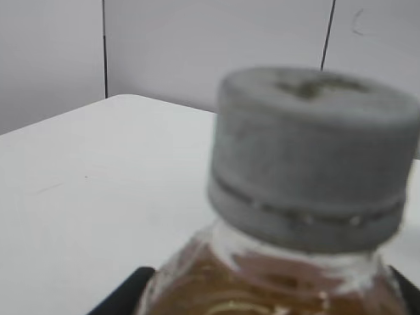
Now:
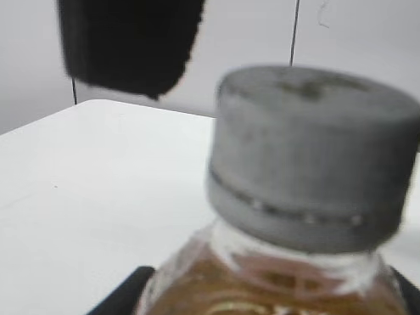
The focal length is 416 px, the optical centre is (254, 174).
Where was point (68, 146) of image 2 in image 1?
[98, 138]
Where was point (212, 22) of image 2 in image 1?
[245, 24]
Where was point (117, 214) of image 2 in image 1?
[143, 207]
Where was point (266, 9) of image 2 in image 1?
[300, 14]
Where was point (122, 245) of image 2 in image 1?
[147, 237]
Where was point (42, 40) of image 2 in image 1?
[78, 33]
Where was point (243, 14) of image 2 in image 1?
[277, 18]
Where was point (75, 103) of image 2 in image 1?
[106, 96]
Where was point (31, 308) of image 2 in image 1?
[58, 292]
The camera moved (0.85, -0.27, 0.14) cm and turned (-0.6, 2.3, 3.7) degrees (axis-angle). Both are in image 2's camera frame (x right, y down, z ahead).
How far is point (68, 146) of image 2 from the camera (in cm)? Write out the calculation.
In image 1: (98, 138)
Lens distortion: small
Without the rotation = (98, 138) rotated by (0.6, -2.3, -3.7) degrees = (76, 144)
Parallax in x = 76 - 68 = 8 px, too small to triangulate
Estimated depth ≈ 45.3 cm
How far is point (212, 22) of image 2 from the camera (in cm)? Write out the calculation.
In image 1: (245, 24)
Lens distortion: small
Without the rotation = (245, 24) rotated by (0.6, -2.3, -3.7) degrees = (218, 20)
Parallax in x = 218 - 212 = 6 px, too small to triangulate
Estimated depth ≈ 53.9 cm
